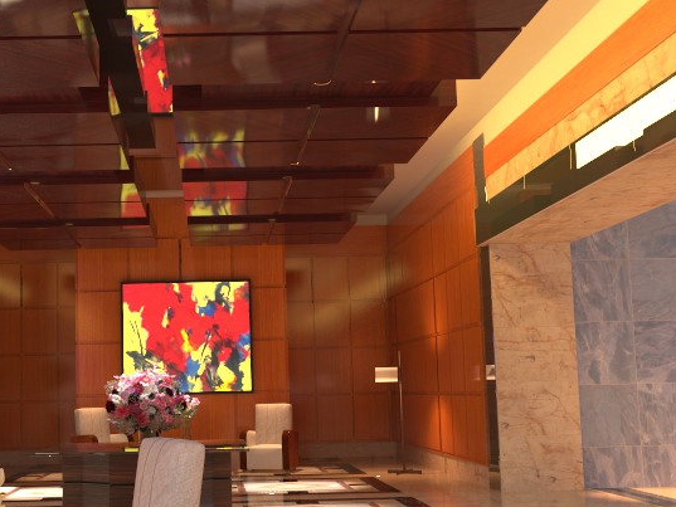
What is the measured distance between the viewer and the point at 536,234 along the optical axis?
12.1 meters

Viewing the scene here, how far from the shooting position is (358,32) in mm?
6767

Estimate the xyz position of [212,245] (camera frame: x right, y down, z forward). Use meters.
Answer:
(-1.84, -0.11, 16.19)

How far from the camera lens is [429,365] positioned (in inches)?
628

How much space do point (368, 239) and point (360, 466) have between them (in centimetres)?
443

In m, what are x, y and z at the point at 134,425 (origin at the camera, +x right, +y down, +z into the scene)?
(-1.61, 1.36, 8.70)

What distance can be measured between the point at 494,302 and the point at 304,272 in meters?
7.15

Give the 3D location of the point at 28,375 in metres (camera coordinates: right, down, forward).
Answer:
(-5.28, 2.09, 18.64)

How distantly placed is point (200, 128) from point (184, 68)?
171cm

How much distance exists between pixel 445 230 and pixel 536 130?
411cm

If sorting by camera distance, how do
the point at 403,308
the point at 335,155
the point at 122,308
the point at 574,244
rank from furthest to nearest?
the point at 403,308 > the point at 122,308 > the point at 574,244 > the point at 335,155

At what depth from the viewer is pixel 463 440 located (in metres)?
13.9

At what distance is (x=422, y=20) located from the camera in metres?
6.59

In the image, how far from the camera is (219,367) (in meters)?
16.8

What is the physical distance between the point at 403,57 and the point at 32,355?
13.1m

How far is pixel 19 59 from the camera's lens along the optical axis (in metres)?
6.91

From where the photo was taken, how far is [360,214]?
64.4ft

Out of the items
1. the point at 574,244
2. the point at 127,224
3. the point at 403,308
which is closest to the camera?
the point at 574,244

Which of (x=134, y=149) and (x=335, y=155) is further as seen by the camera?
(x=134, y=149)

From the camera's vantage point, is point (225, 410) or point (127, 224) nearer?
point (127, 224)

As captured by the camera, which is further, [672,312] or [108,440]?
[108,440]

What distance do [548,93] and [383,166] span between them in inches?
73.8

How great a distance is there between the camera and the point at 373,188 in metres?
12.0
